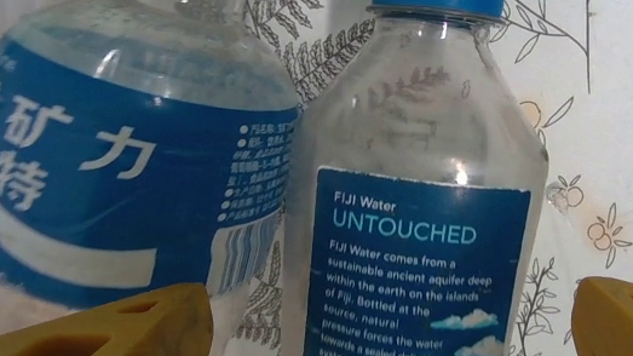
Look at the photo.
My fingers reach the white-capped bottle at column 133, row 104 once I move 4.5 cm left, 4.0 cm up and 0.6 cm forward.
